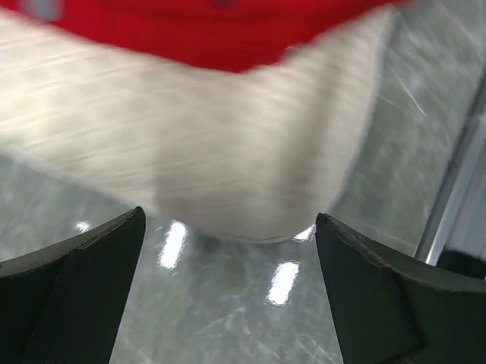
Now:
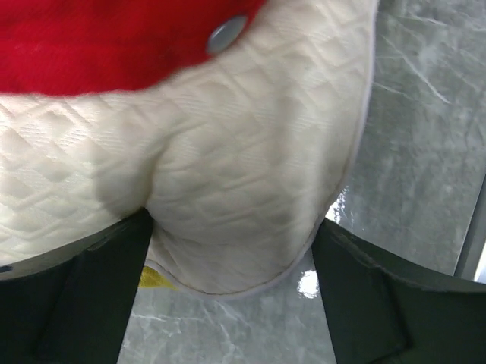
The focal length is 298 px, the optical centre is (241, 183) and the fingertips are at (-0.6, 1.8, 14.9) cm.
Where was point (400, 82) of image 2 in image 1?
[396, 97]
